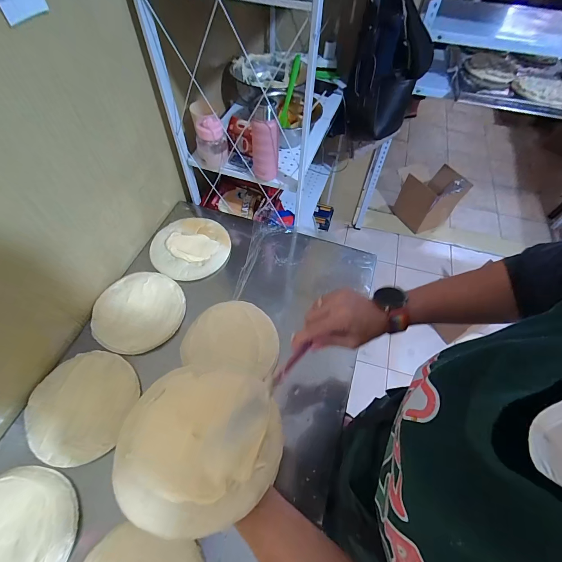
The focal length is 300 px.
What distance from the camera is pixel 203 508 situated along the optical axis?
0.996ft

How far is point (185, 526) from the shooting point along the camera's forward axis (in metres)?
0.295

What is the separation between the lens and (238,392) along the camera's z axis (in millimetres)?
402

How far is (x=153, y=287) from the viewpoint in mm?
731

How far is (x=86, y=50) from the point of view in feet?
1.649

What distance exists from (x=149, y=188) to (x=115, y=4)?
1.187 ft

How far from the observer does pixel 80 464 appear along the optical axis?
53.2cm

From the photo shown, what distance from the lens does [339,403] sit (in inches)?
24.22

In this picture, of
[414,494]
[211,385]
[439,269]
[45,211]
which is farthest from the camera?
[439,269]

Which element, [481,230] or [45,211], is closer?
[45,211]

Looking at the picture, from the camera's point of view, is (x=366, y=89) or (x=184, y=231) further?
(x=366, y=89)

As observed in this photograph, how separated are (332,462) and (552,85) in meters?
1.376

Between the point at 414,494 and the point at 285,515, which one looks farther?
the point at 285,515

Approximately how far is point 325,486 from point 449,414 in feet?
1.406

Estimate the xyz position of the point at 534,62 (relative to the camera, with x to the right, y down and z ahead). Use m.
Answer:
(1.007, -0.870, 1.210)

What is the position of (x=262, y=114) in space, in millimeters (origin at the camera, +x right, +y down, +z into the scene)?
(-40, -356, 650)

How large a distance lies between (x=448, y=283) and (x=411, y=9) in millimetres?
955

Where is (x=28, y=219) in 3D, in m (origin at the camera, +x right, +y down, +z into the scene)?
(-0.430, -0.104, 0.517)

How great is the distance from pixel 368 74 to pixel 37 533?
1371 millimetres

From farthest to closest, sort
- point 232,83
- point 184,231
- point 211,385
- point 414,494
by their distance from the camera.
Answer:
point 232,83
point 184,231
point 211,385
point 414,494

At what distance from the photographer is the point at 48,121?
47.7 centimetres

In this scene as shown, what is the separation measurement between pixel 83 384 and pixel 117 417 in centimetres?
10.2

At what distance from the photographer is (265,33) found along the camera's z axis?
1.123 m
